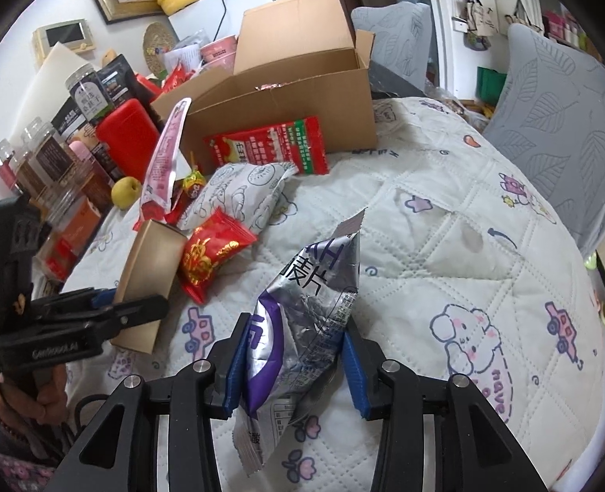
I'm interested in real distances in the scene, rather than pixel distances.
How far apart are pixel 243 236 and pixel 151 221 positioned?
73 mm

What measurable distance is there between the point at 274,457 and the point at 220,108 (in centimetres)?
28.7

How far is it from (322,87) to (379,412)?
23.0 cm

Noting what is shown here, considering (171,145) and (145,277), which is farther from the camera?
(171,145)

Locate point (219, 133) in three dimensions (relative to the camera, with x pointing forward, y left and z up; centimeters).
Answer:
(23.4, 9.0, 12.5)

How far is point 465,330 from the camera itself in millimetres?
105

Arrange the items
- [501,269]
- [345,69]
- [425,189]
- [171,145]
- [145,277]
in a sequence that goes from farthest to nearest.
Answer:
[345,69] > [171,145] > [425,189] > [145,277] > [501,269]

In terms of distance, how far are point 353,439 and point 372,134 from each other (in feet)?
0.82

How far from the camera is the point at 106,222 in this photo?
307 mm

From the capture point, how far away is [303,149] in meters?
0.22

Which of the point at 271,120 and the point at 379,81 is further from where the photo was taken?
the point at 379,81

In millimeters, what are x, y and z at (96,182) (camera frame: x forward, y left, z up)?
(300, 361, 117)

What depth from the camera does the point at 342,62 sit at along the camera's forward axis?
0.33 meters

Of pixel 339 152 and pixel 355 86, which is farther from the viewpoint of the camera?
pixel 339 152

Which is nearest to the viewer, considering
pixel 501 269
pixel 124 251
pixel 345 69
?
pixel 501 269

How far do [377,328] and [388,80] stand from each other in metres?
0.50

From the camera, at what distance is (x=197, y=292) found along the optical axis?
17.0 cm

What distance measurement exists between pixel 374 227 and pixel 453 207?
0.07 meters

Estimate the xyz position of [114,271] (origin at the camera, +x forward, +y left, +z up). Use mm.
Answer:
(232, 232, -30)

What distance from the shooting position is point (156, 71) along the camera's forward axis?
0.49 m

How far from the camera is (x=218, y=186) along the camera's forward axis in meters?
0.20

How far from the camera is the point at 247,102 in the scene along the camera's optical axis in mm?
200

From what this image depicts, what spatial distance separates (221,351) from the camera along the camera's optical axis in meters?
0.08
